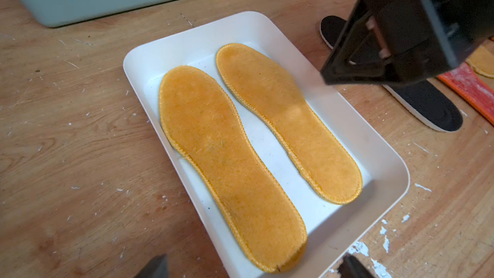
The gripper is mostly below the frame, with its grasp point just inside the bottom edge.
**Say how the jaws should travel, in their own frame, to arrive at the amber insole at (x=259, y=82).**
It's 1.1 centimeters to the right, 1.7 centimeters up and 21.7 centimeters forward.

